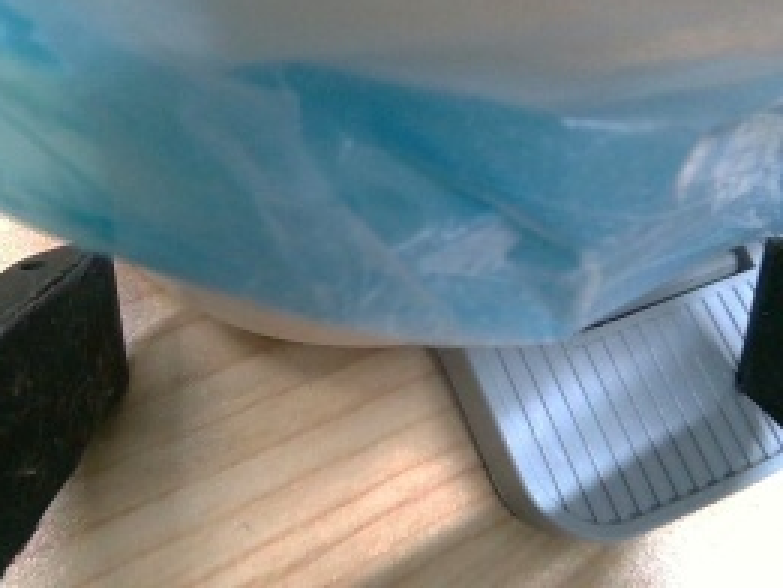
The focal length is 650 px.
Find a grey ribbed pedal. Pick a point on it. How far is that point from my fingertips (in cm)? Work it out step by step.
Where the fingertips would meet: at (418, 271), depth ~ 11.4 cm
Grey ribbed pedal: at (643, 421), depth ~ 8.8 cm
Ahead = object depth - fingertip depth = 8.8 - 11.4 = -2.6 cm
Right of the fingertips ~ 2.8 cm
Down from the fingertips ~ 1.9 cm
Total distance = sqrt(ahead**2 + right**2 + down**2) = sqrt((-2.6)**2 + 2.8**2 + 1.9**2) = 4.3 cm
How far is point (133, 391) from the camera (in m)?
0.10
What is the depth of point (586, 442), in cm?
8.5
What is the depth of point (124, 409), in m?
0.10
